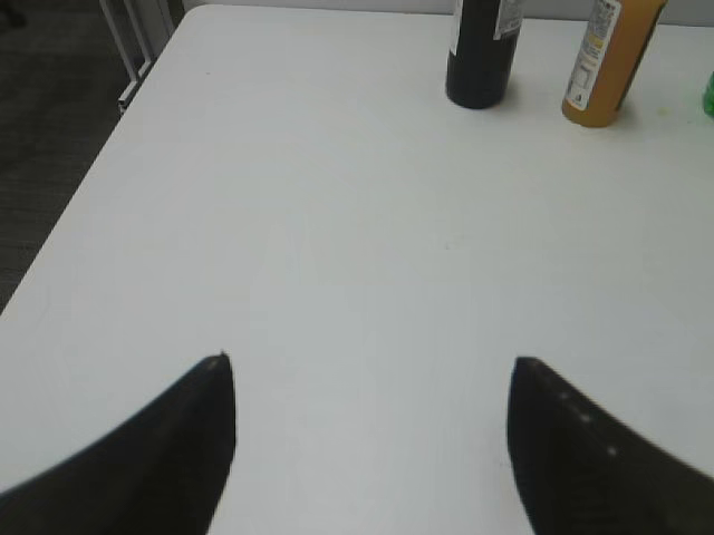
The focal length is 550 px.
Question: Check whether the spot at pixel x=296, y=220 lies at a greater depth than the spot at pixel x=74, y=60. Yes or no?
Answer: No.

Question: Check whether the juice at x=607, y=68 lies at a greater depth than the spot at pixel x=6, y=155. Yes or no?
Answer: No.

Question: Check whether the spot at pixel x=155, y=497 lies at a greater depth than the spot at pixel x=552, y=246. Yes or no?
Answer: No.

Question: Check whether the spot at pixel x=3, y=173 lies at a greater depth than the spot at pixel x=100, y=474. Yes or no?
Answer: Yes.

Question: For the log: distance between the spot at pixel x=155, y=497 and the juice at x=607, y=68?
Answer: 494 millimeters.

